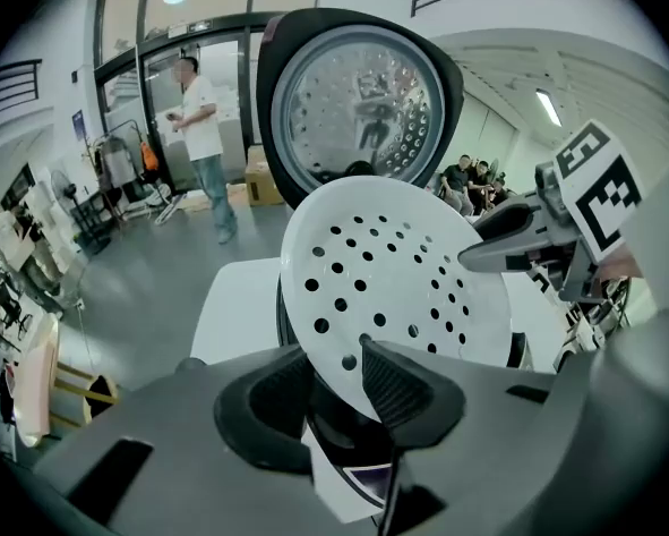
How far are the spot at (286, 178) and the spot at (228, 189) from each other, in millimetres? They're about 3033mm apart.
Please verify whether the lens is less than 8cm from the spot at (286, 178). No.
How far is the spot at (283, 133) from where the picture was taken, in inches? It's roughly 5.8in from the lens.
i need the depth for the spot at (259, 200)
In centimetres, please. It's roughly 207.4cm from the lens.
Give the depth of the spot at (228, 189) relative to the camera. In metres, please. The camera is 2.400m from the spot at (228, 189).
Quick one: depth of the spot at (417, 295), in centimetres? The spot at (417, 295) sits about 14.3cm away.
